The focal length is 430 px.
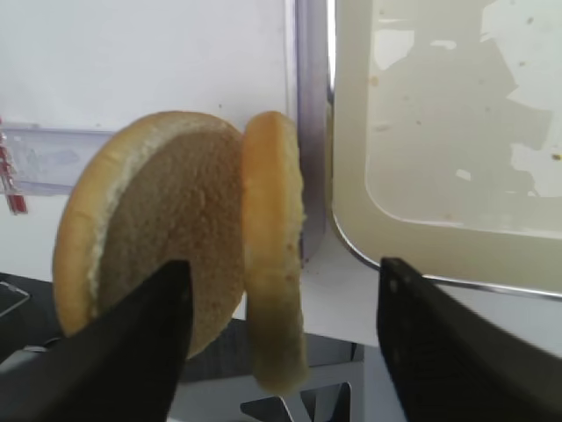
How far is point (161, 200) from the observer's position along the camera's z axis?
13.0cm

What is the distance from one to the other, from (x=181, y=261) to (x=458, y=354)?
2.82 inches

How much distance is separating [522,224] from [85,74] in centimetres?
19.4

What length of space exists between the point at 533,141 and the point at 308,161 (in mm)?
81

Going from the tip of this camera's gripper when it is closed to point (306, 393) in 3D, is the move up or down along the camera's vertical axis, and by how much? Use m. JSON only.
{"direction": "down", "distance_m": 0.139}

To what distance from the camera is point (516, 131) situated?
0.150 metres

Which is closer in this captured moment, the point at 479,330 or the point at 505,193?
the point at 479,330

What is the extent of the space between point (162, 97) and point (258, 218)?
10.7 cm

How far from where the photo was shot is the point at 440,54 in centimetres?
14.8

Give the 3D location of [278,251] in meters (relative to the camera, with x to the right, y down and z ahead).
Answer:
(-0.001, 0.015, 0.104)

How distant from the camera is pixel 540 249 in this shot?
15.8 centimetres

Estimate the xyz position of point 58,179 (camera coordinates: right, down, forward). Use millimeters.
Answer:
(-118, -6, 228)

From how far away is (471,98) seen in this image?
0.150 m

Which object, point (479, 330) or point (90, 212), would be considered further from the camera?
point (90, 212)

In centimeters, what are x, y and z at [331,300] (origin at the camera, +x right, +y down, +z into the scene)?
(2.3, 5.2, 20.5)

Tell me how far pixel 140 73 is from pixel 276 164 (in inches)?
4.14

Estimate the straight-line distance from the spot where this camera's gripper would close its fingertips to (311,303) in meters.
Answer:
0.093

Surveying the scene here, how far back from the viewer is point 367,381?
1.424 feet

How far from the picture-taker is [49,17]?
191mm

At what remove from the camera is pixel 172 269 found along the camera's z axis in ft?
0.356

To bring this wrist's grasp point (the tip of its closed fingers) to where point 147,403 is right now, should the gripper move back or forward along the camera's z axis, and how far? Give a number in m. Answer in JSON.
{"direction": "back", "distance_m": 0.034}

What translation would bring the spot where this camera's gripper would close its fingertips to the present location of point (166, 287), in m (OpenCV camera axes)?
(-0.027, -0.006, -0.023)

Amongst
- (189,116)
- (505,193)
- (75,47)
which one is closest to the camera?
(189,116)

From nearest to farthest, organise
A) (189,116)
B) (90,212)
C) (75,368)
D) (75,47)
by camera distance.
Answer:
(75,368)
(90,212)
(189,116)
(75,47)

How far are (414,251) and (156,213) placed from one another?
9.7 centimetres

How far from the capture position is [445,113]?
15.5cm

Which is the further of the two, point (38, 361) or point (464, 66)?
point (464, 66)
